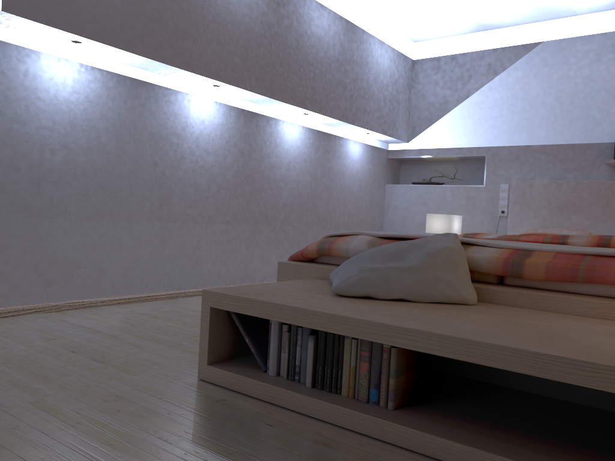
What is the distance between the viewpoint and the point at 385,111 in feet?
16.3

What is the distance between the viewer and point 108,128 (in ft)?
9.71

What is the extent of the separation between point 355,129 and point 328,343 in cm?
345

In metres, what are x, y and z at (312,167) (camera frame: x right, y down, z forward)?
(0.04, -0.53, 4.49)

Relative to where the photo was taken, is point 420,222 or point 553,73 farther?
point 420,222

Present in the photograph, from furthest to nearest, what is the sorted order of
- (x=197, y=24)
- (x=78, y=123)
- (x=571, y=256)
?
(x=197, y=24) > (x=78, y=123) > (x=571, y=256)

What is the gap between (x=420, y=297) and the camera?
1.76 metres

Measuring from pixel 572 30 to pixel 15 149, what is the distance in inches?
169

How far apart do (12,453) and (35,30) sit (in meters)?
2.05

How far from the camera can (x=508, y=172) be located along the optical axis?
478cm

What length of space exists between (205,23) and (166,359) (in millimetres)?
2087

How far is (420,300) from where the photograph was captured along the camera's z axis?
5.77ft

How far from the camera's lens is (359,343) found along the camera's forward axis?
1.51m

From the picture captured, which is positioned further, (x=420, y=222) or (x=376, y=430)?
(x=420, y=222)

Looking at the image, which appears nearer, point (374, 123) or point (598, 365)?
point (598, 365)

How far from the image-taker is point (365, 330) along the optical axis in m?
1.41

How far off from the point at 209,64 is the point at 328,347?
2229mm

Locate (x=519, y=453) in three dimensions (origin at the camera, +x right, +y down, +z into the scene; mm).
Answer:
(483, 509, 1215)

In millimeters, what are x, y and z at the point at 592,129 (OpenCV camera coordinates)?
(2341, -826, 4376)

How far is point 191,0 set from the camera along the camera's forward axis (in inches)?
121

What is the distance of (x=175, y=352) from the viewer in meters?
2.12

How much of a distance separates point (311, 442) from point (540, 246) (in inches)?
48.5

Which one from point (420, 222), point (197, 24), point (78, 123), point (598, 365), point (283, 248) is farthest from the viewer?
point (420, 222)
